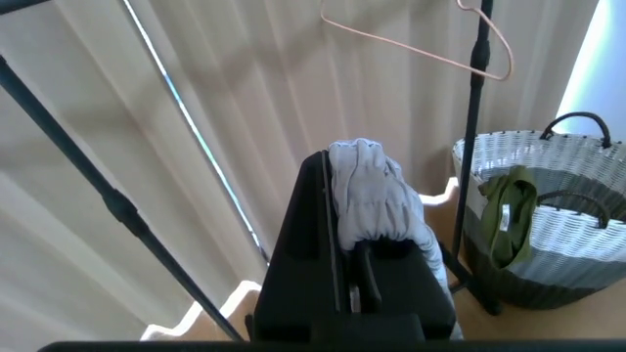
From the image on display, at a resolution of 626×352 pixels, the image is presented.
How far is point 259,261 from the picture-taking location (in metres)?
1.093

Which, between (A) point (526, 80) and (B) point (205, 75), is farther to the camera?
(A) point (526, 80)

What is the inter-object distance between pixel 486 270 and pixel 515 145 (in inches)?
15.29

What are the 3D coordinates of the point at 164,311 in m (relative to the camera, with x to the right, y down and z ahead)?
(-0.506, 0.480, 1.102)

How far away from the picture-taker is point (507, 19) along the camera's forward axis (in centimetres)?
93.2

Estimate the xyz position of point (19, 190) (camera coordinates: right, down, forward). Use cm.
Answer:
(-61.9, 3.5, 67.2)

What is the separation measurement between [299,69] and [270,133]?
0.579ft

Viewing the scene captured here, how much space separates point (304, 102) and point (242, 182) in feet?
0.917

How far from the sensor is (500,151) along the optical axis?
0.960 meters

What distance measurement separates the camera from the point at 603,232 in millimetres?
682

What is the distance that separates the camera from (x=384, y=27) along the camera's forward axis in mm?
793

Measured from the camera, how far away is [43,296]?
2.829ft

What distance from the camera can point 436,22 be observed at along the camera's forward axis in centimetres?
83.4

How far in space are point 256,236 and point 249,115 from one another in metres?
0.413

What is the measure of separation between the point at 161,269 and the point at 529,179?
41.08 inches

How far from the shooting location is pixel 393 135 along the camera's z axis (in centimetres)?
101.2

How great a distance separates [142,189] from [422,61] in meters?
0.818

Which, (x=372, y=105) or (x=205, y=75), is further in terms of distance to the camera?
(x=372, y=105)

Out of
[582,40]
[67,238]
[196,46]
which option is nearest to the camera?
[196,46]

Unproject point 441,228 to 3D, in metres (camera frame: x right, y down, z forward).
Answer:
(0.506, 0.207, 1.215)

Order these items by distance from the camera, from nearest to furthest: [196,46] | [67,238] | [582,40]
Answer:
[196,46]
[67,238]
[582,40]

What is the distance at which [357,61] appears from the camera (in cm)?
82.5
